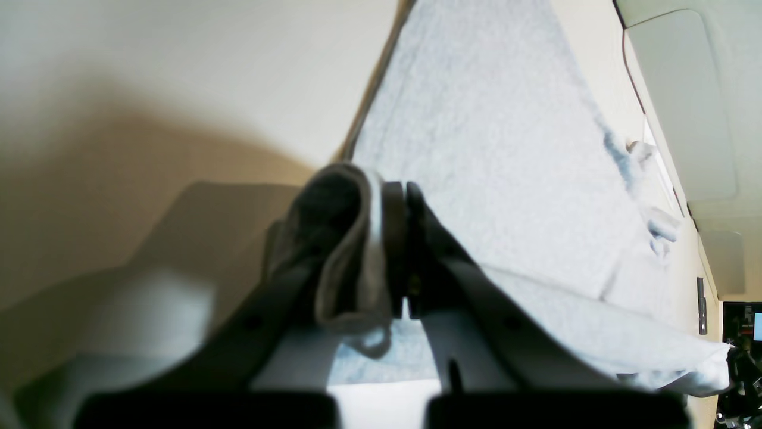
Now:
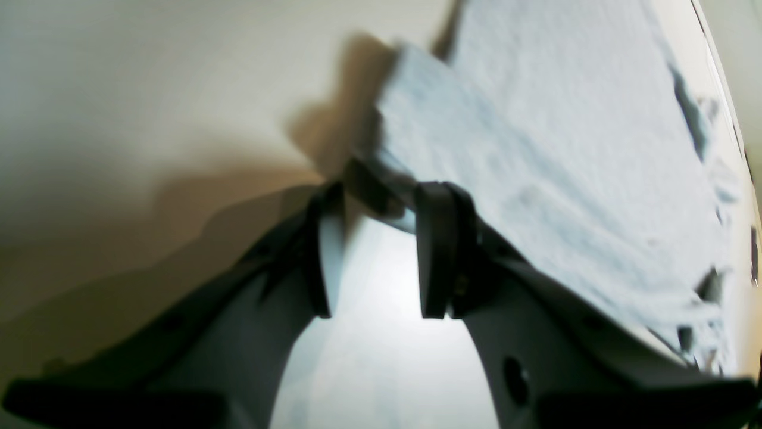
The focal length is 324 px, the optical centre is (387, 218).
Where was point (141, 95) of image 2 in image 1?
out of view
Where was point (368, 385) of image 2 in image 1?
out of view
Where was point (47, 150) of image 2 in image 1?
out of view
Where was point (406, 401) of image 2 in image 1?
out of view
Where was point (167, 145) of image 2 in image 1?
out of view
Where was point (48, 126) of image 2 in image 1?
out of view
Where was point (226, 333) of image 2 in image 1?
on the gripper
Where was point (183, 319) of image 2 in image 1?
on the gripper
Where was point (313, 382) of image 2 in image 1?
out of view
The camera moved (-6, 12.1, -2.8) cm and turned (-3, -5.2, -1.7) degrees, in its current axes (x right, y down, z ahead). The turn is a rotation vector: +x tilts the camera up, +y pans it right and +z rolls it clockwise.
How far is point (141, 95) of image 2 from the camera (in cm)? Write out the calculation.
Same point in image 1: out of view, so can't triangulate
Depth ≈ 9.0 cm
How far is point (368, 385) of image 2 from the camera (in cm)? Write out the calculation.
Same point in image 1: out of view, so can't triangulate
Depth ≈ 12.4 cm
